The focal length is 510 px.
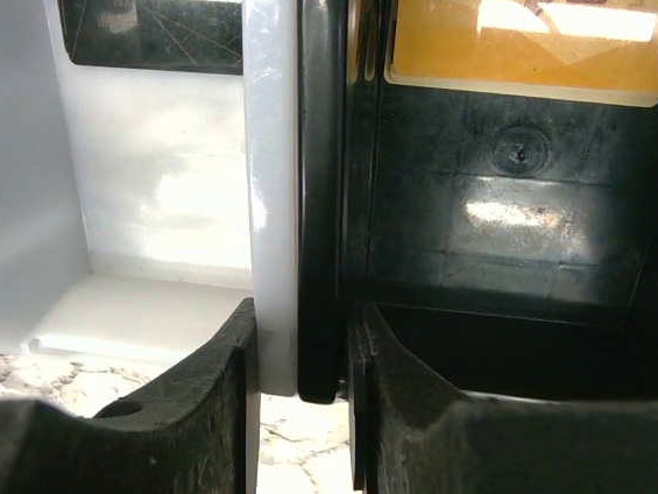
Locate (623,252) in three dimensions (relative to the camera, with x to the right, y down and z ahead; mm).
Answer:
(106, 2, 179)

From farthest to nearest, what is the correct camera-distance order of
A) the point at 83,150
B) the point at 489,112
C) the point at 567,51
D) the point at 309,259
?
1. the point at 83,150
2. the point at 489,112
3. the point at 567,51
4. the point at 309,259

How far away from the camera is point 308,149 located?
111mm

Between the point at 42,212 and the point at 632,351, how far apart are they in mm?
223

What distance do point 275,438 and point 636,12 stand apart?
0.224m

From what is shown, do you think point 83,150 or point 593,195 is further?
point 83,150

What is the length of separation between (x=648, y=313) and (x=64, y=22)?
0.749 ft

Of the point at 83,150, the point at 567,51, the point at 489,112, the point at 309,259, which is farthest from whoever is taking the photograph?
the point at 83,150

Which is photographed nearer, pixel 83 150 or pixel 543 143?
pixel 543 143

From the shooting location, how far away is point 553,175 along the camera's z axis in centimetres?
17.5

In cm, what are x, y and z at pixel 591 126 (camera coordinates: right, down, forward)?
(8.8, -4.0, 16.7)

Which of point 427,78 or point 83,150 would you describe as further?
point 83,150

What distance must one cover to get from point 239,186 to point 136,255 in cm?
5.8

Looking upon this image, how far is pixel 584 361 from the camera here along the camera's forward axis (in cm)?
17.8

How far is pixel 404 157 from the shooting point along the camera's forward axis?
180mm

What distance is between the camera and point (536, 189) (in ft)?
0.584

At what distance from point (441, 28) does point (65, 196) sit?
0.154 meters

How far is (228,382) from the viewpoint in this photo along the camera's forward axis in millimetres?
86

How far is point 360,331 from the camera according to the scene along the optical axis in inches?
4.55

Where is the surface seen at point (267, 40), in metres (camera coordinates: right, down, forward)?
(-0.012, -0.041, 0.100)

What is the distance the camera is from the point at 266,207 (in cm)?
11.3

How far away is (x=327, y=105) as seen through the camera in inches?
4.25

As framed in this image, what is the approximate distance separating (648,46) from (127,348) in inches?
7.59
